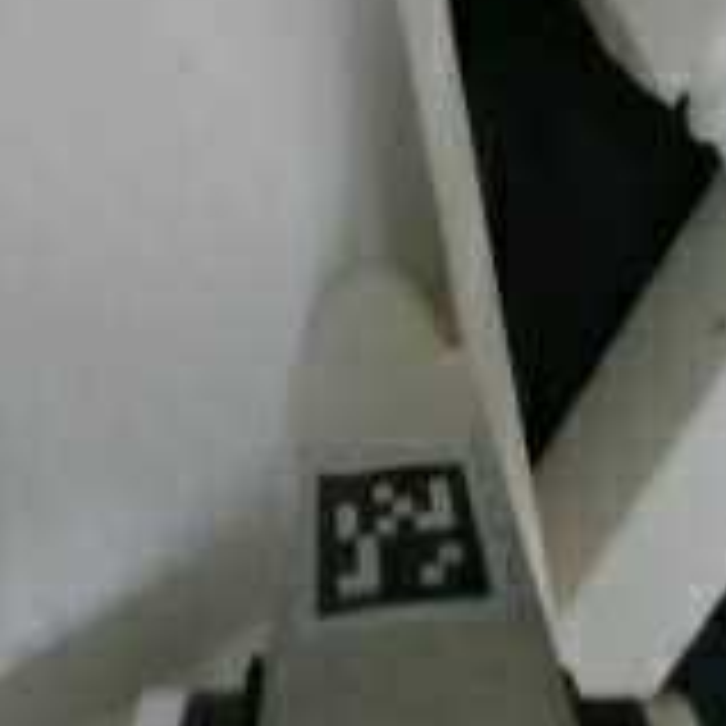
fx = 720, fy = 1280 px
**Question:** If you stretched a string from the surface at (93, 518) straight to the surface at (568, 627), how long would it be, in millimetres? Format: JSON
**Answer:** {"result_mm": 97}

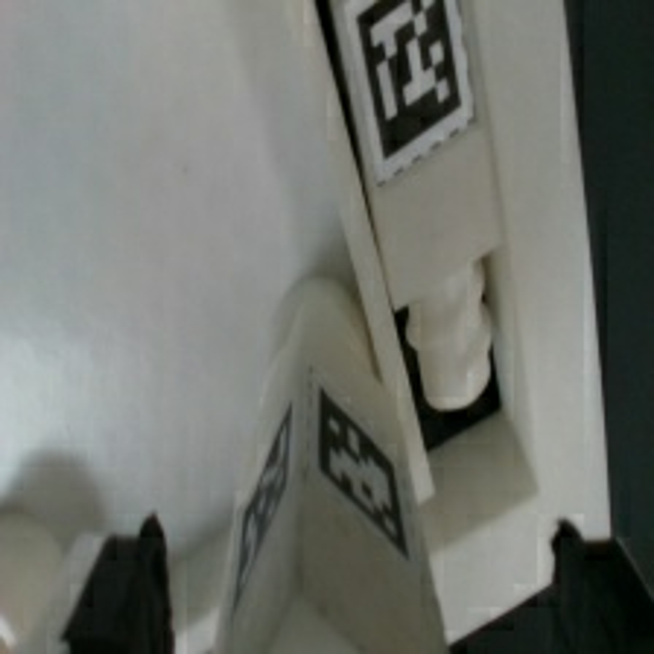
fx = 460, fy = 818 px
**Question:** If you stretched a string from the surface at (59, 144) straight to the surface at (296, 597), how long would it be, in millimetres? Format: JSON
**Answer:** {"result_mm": 109}

